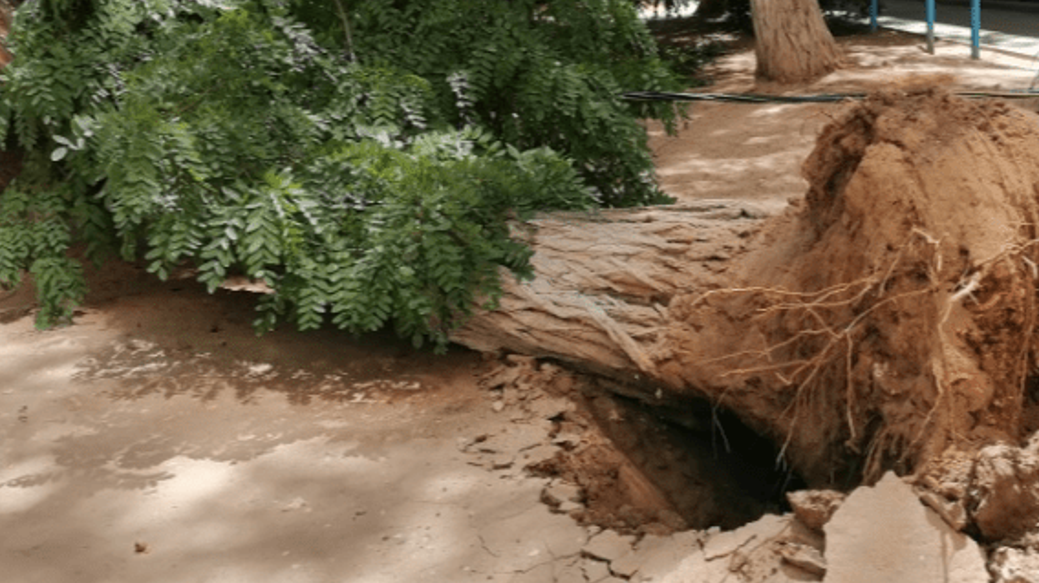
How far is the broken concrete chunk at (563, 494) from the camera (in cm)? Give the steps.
Opposite edges: (540, 496), (582, 497)
Physical size: about 13.8 cm
Size in the image = sqrt((582 - 540)^2 + (497 - 496)^2) = 42 px
Focal length: about 1370 px
Distance from the camera = focal length * physical size / size in the image = 1370 * 13.8 / 42 = 450.1 cm
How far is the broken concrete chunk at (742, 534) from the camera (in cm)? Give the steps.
Opposite edges: (702, 551), (792, 519)
Physical size: about 28.5 cm
Size in the image = sqrt((792 - 702)^2 + (551 - 519)^2) = 96 px
Distance from the camera = focal length * physical size / size in the image = 1370 * 28.5 / 96 = 406.7 cm
